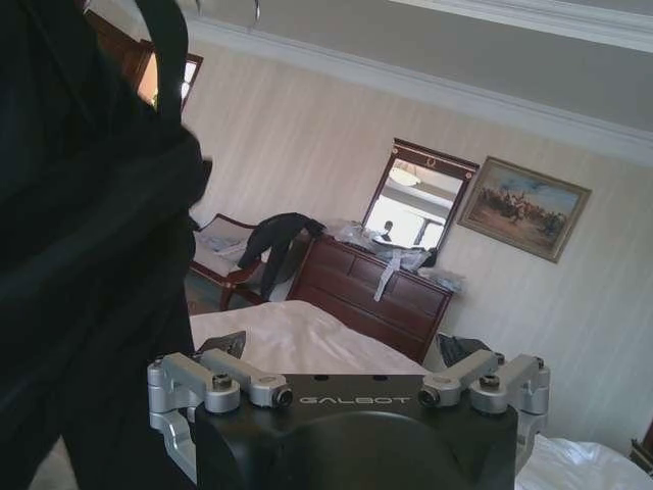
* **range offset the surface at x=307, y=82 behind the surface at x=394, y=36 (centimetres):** 82
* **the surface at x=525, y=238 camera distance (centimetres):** 317
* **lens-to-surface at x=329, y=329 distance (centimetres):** 150
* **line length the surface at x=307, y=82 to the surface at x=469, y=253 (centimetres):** 224
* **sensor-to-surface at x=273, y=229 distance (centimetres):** 299
